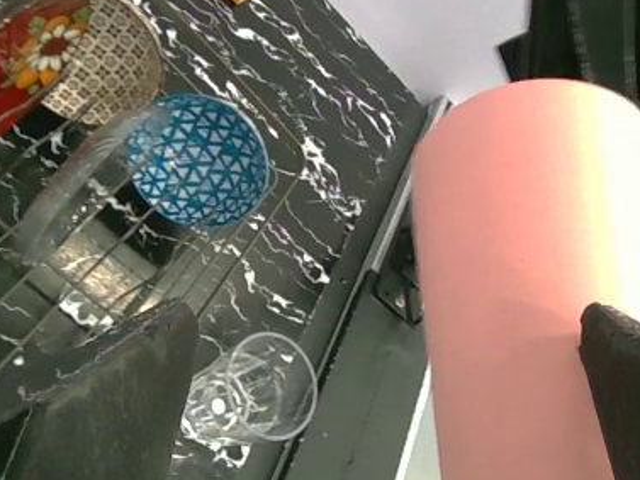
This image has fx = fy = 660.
1. How wide is the plate at (202, 167) from the gripper's point of view? A rough figure will do. Say it as you would aloud.
One hundred fifteen millimetres.
